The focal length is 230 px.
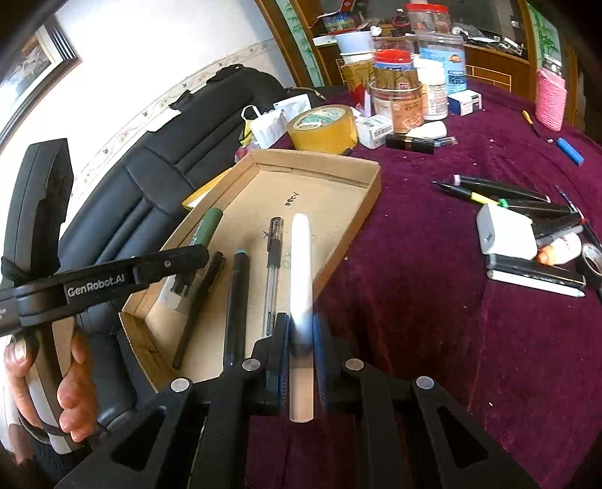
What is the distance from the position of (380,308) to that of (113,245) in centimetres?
112.1

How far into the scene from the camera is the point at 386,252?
0.690 ft

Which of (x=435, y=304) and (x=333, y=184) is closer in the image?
(x=435, y=304)

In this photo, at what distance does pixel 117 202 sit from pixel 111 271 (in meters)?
1.056

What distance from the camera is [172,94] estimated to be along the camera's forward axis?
932 millimetres

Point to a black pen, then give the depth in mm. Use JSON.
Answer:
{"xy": [199, 304], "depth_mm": 235}

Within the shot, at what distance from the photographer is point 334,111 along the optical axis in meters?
0.325

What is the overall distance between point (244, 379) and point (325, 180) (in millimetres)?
255

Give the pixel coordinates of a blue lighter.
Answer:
(570, 150)

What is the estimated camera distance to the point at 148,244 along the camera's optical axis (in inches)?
35.65

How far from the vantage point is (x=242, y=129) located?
1071 millimetres

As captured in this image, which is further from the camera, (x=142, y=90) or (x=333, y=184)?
(x=142, y=90)

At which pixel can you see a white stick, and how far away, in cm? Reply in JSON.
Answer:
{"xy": [301, 263], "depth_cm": 13.6}

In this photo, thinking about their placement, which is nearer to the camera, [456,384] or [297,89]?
[456,384]

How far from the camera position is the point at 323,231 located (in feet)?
0.772

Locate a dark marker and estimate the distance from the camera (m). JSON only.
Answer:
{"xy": [237, 301], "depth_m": 0.209}

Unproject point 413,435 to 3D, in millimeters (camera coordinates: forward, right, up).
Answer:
(49, 36, -54)

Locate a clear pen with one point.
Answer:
(272, 271)

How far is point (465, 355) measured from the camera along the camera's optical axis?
5.30 inches

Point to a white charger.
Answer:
(505, 233)

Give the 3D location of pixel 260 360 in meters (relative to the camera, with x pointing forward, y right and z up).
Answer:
(0.083, -0.014, -0.039)

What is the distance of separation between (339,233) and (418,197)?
0.106 m

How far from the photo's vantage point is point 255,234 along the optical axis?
0.874 feet
